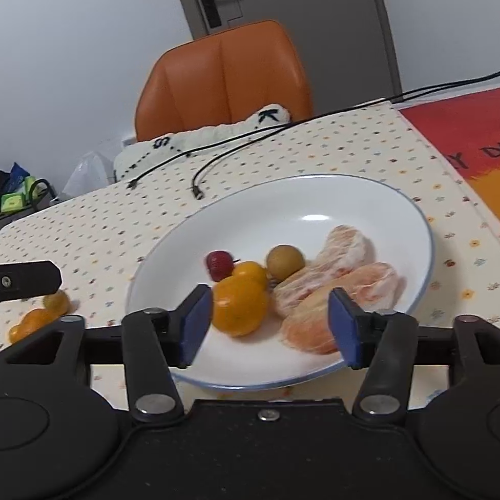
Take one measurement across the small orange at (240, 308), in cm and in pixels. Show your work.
Real span ≈ 3.7 cm
Edges: (240, 336), (241, 277)
Apparent span = √((241 − 240)² + (336 − 277)²) = 59 px
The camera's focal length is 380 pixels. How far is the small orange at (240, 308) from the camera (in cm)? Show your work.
Distance from the camera = focal length × real span ÷ apparent span = 380 × 3.7 ÷ 59 = 23.8 cm
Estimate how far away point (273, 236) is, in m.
0.319
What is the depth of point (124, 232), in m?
0.434
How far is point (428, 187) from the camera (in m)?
0.328
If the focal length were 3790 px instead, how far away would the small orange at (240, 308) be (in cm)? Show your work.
Distance from the camera = focal length × real span ÷ apparent span = 3790 × 3.7 ÷ 59 = 237.7 cm
